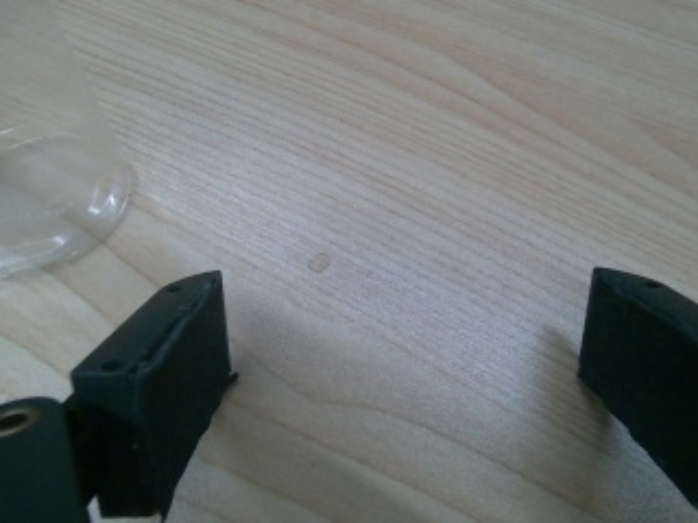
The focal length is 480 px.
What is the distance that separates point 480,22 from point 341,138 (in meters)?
0.070

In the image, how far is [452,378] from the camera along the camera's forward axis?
10.1 centimetres

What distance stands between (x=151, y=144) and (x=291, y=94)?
0.043 meters

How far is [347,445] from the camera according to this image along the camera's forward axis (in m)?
0.095

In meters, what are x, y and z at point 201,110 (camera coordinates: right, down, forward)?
(-0.044, -0.045, 0.143)

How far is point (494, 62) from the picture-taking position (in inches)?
5.88

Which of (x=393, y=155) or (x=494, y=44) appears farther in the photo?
(x=494, y=44)

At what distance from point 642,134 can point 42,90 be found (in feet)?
0.592

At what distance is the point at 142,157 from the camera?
0.134 metres

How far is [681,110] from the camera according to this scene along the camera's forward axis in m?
0.137

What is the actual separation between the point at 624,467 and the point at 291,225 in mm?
90

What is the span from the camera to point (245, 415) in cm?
9.9

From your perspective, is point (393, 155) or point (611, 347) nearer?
point (611, 347)

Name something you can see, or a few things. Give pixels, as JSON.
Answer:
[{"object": "clear plastic cup", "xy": [22, 205]}]

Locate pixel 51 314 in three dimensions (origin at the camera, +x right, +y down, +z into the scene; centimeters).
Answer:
(-6.9, 1.2, 11.1)

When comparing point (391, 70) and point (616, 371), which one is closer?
point (616, 371)

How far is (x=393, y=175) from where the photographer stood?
0.128 m

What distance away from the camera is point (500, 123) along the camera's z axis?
137 mm
